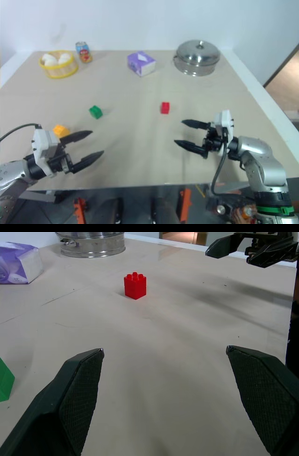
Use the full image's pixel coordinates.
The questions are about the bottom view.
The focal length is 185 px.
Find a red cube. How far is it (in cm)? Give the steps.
Position in the image: (135, 286)
Opposite edges: (135, 271), (135, 299)
Span in the image = 299 - 271 = 28 px
Physical span ≈ 5.1 cm
Distance = focal length * physical span / span in the image = 185 * 5.1 / 28 = 33.7 cm
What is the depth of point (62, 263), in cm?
50.1
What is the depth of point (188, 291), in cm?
37.8
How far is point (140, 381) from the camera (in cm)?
19.9
